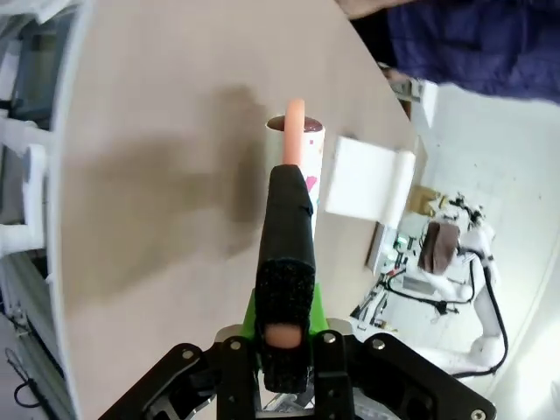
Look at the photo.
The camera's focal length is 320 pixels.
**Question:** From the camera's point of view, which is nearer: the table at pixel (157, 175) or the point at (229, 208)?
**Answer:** the table at pixel (157, 175)

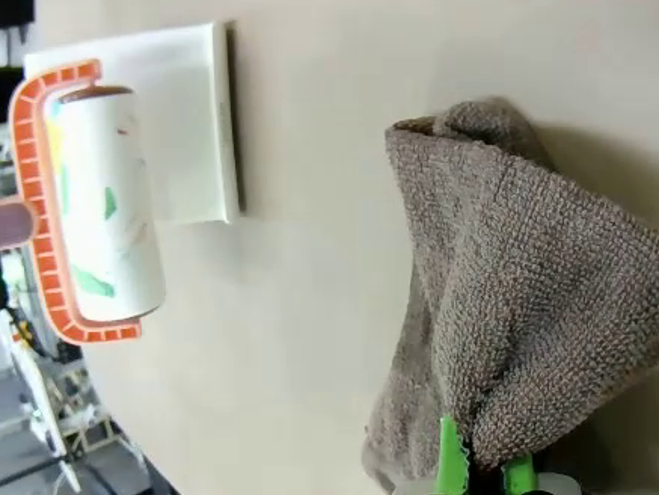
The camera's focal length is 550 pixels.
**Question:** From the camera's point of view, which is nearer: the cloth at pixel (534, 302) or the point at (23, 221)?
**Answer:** the cloth at pixel (534, 302)

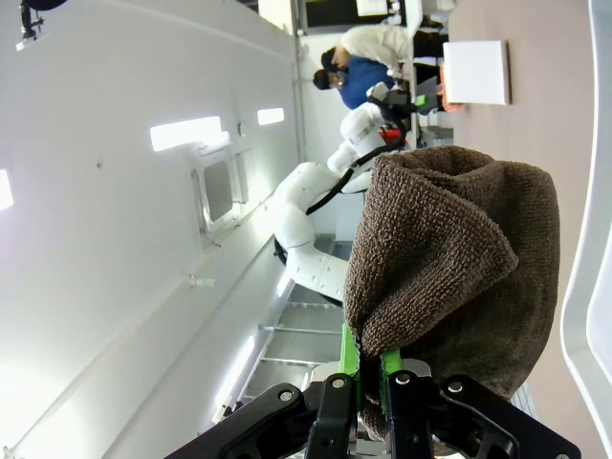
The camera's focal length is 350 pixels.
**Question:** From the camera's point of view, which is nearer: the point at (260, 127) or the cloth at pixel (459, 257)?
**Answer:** the cloth at pixel (459, 257)

